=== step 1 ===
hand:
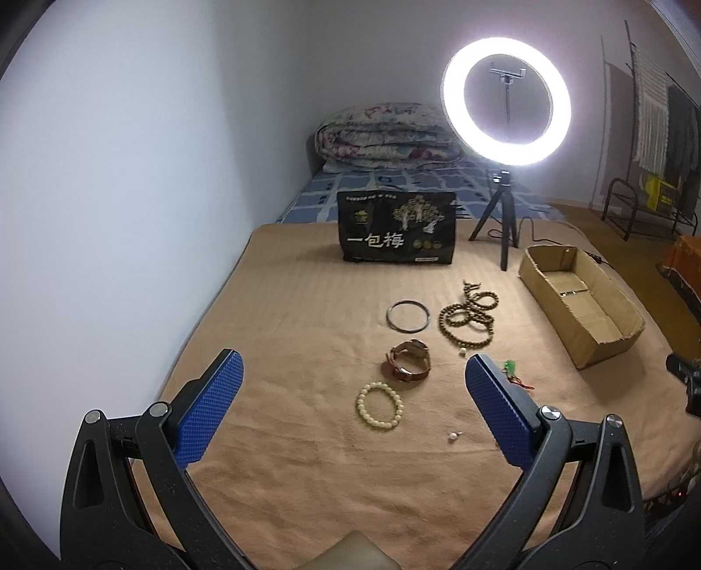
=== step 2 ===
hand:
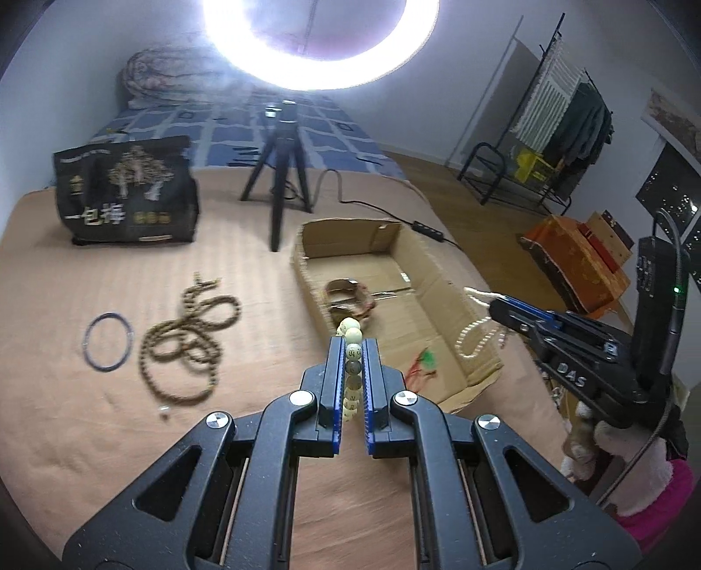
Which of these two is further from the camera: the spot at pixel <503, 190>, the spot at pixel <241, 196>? The spot at pixel <503, 190>.
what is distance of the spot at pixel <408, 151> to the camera 1.835 metres.
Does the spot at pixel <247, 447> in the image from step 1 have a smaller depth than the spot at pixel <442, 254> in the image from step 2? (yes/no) Yes.
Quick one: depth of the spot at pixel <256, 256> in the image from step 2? 0.352 metres.
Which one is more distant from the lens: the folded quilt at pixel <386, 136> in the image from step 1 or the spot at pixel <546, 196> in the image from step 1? The spot at pixel <546, 196> in the image from step 1.
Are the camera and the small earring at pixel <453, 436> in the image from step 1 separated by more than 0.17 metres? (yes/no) Yes.
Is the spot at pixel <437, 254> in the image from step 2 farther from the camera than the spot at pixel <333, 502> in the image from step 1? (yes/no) Yes.
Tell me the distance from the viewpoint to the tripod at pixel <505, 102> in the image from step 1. 0.368 metres.
